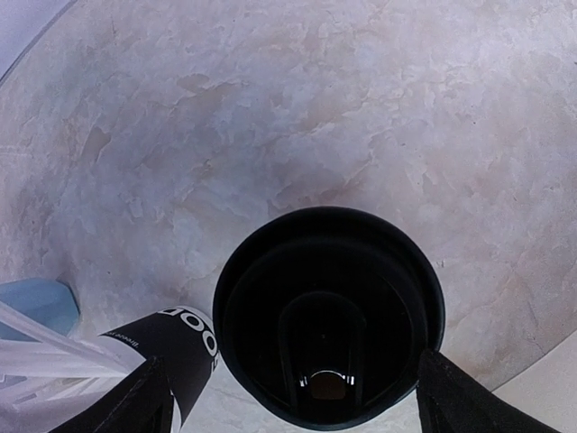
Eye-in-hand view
Estimate how far from the lens the black lid at (329, 308) is. Answer in inches.
Answer:
4.0
What horizontal-and-vertical displacement aligns the gripper with the black lid at (329, 308)? Answer in inches.
Answer:
right by 0.5 and up by 0.6
